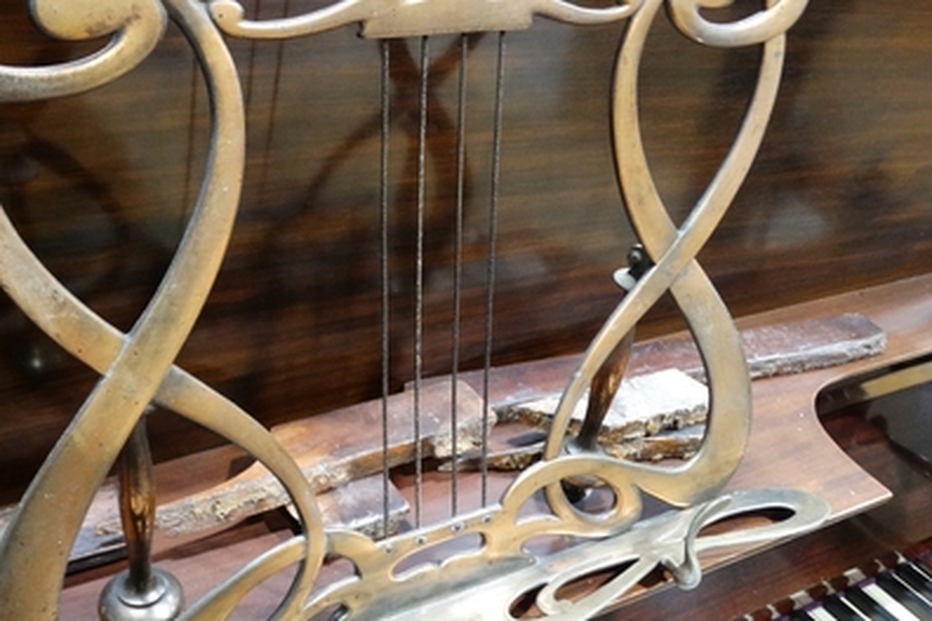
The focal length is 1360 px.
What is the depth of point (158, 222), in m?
0.669
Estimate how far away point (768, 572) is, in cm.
81.3
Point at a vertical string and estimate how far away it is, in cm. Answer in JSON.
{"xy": [387, 285], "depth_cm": 67.4}
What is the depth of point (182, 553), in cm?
70.0
